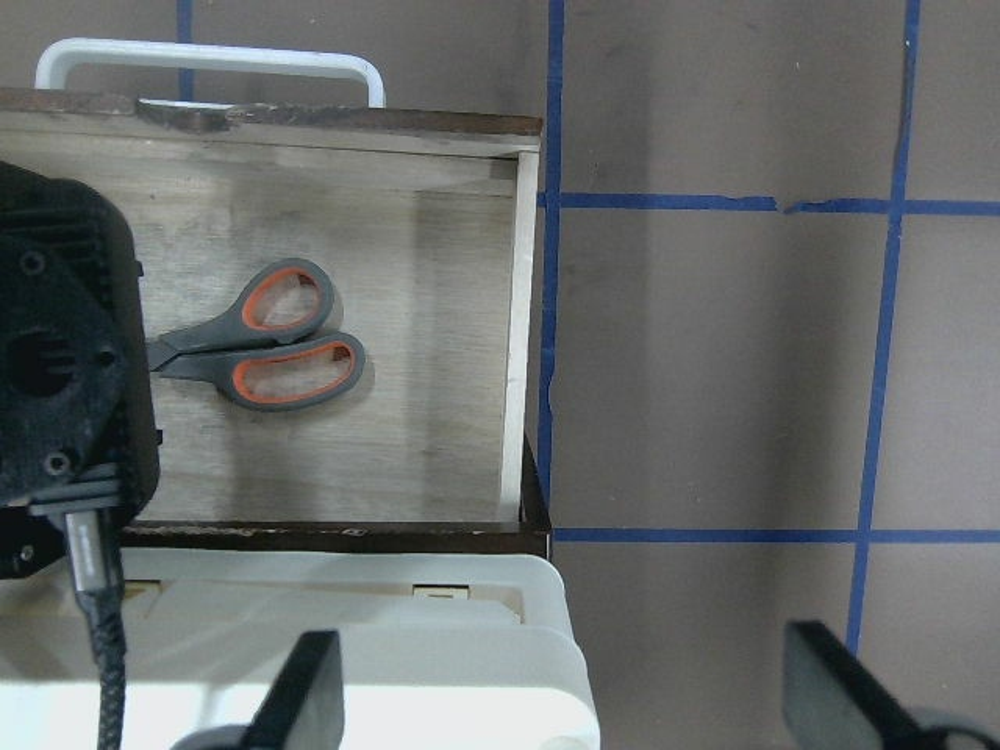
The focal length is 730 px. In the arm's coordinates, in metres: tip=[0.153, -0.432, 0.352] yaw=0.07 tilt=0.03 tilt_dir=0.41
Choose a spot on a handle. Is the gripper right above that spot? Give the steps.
Handle: pixel (283, 378)
Where the gripper would land: (520, 460)
Gap right in the image ≈ -0.124 m
Gap up in the image ≈ 0.039 m
Image right, in the arm's axes = (cos(yaw), sin(yaw)) = (cos(0.07), sin(0.07)) = (0.998, 0.070)
Image up, in the arm's axes = (-sin(yaw), cos(yaw)) = (-0.070, 0.998)
Move = gap right * image right + gap up * image up = -0.124 * (0.998, 0.070) + 0.039 * (-0.070, 0.998) = (-0.126, 0.030) m
Goal = tip + move = (0.153, -0.432) + (-0.126, 0.030) = (0.027, -0.402) m
Distance to move = sqrt((-0.126)^2 + 0.030^2) = 0.130 m
Lined up (within 0.02 m)? 0.130 >= 0.02, so no
